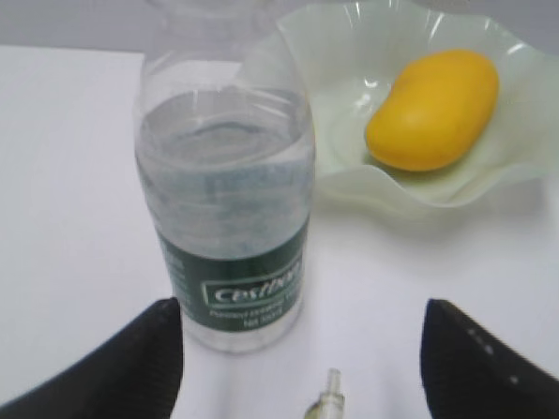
the plate at pixel 544,130 side relative to gripper (left/right) ... Right.
hand lateral shift for the mango at pixel 431,111 ... Right: 3.1 inches.
the plate at pixel 544,130 depth along approach from fingertips ... 6.8 inches.
pre-approach end effector alignment for the bottle at pixel 223,206 ... Left: 0.9 inches, up: 0.9 inches.
